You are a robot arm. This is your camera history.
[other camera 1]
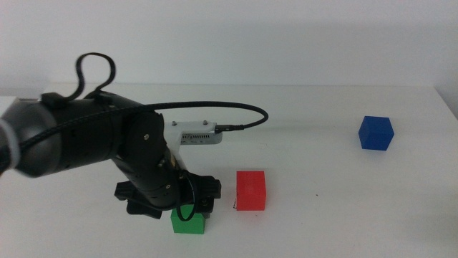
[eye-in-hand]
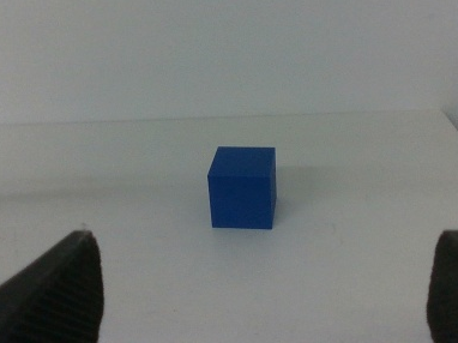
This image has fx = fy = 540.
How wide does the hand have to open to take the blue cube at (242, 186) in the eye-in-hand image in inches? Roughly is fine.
2 inches

